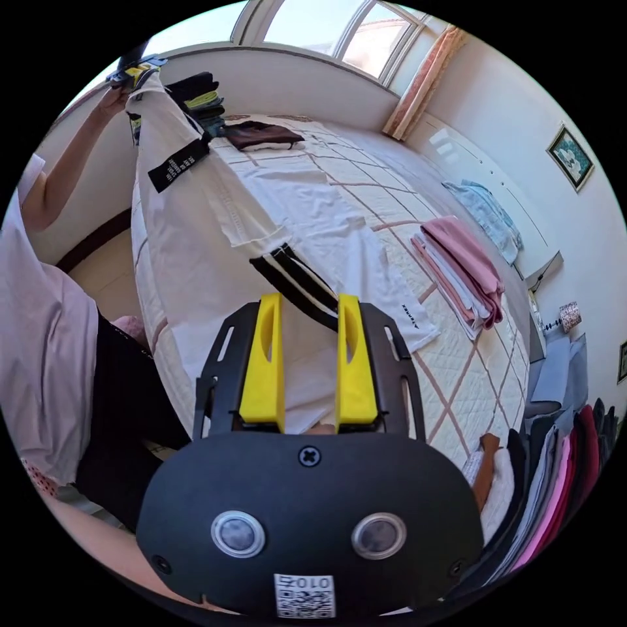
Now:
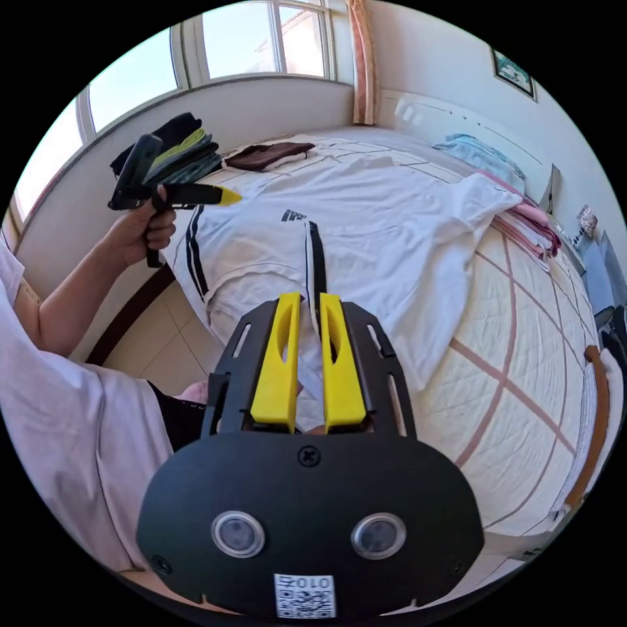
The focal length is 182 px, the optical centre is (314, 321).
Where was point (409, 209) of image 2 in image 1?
[326, 228]
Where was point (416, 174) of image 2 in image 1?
[385, 198]
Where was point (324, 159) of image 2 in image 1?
[303, 155]
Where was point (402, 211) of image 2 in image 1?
[316, 228]
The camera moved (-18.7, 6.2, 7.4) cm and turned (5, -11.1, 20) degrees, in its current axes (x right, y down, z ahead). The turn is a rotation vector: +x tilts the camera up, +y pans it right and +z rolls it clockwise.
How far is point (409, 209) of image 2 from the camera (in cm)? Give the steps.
Match in image 1: (326, 228)
Lens distortion: too large to triangulate
Depth by eye ≈ 34.9 cm
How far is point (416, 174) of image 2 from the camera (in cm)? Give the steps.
Match in image 1: (385, 198)
Lens distortion: too large to triangulate
Depth by eye ≈ 50.1 cm
